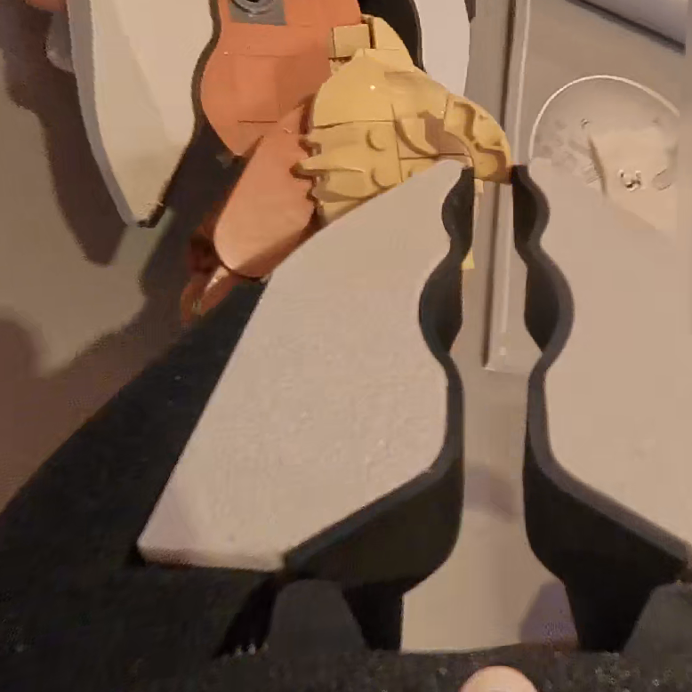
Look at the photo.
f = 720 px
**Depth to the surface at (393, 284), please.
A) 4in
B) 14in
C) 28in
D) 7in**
A

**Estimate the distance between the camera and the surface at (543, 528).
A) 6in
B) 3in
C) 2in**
B

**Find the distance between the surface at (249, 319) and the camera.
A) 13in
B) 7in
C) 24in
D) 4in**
D

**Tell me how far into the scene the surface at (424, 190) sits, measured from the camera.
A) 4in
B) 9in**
A

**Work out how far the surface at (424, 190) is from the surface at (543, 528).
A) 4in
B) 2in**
B

